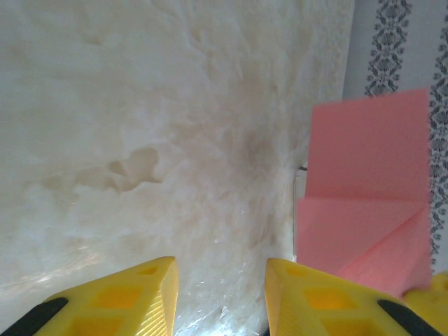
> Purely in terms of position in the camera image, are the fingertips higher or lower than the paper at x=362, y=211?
Lower.
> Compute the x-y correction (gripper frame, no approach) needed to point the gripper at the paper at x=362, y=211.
11.1 centimeters right, 5.1 centimeters down.
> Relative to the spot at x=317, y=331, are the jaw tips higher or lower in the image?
Higher.
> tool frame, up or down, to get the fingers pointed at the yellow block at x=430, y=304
Down.
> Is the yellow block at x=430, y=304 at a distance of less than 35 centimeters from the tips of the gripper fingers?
Yes.
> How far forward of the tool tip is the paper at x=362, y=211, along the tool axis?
11.0 centimeters.
